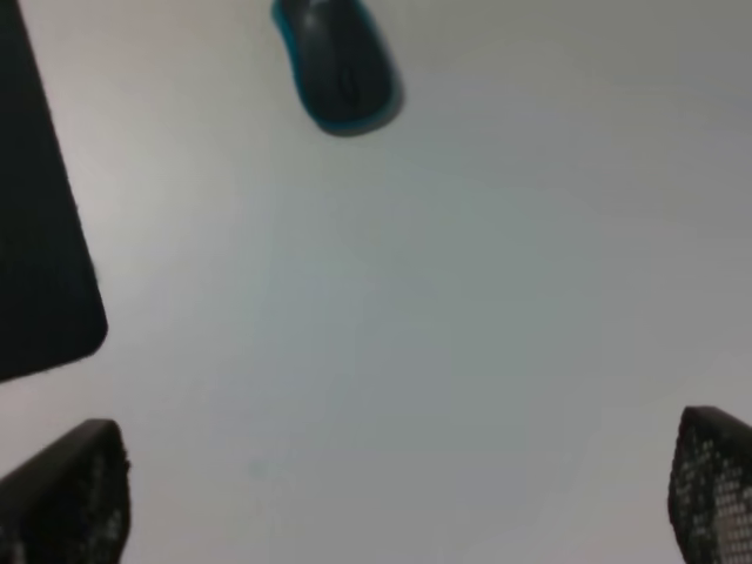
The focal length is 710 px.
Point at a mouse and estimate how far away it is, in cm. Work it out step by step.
Location: (338, 64)
Opposite edges: (294, 75), (384, 45)
Apparent span = sqrt((384 - 294)^2 + (75 - 45)^2) = 95 px
Physical span ≈ 6.0 cm
Depth = focal length * physical span / apparent span = 710 * 6.0 / 95 = 44.8 cm
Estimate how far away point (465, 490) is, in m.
0.411
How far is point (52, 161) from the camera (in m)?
0.435
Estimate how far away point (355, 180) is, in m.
0.446
